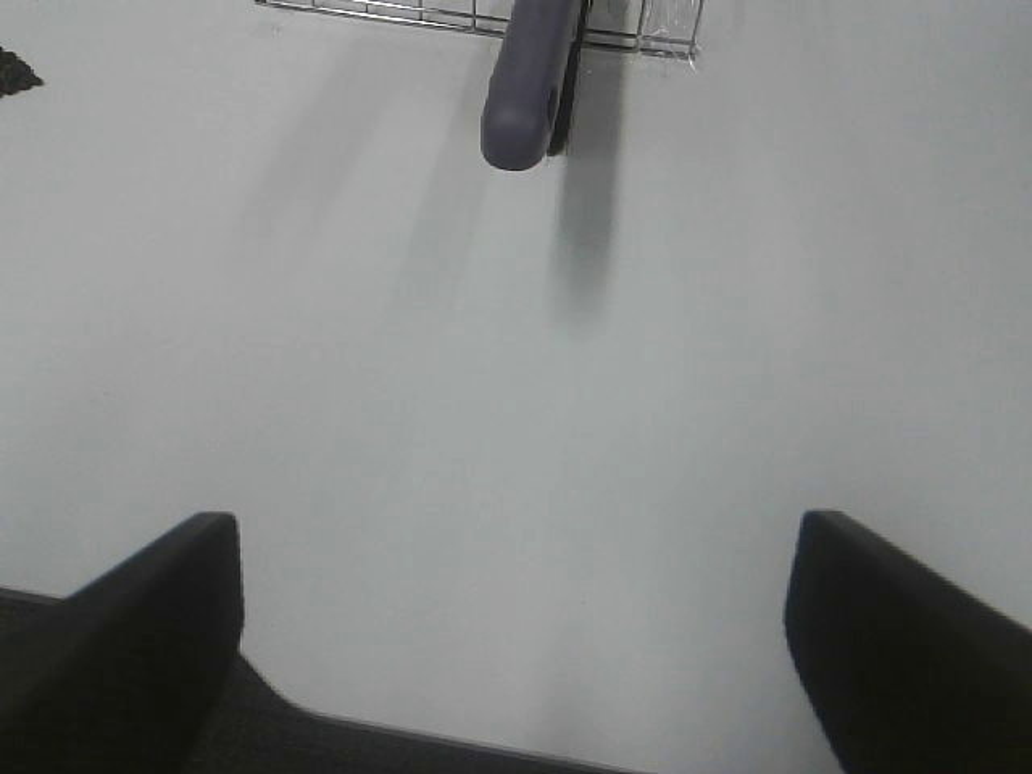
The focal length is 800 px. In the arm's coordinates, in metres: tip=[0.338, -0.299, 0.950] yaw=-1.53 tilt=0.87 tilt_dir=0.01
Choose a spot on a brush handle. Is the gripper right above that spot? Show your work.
Brush handle: pixel (524, 83)
Where the gripper would land: (482, 716)
Error right in the image ≈ 0.011 m
Error up in the image ≈ 0.214 m
Image right, in the arm's axes = (cos(yaw), sin(yaw)) = (cos(-1.53), sin(-1.53)) = (0.041, -0.999)
Image up, in the arm's axes = (-sin(yaw), cos(yaw)) = (0.999, 0.041)
Move = error right · image right + error up · image up = 0.011 · (0.041, -0.999) + 0.214 · (0.999, 0.041) = (0.214, -0.002) m
New position = tip + move = (0.338, -0.299) + (0.214, -0.002) = (0.552, -0.301) m
Distance to move = √(0.214² + (-0.002)²) = 0.214 m
Lined up (within 0.02 m)? 0.214 ≥ 0.02, so no
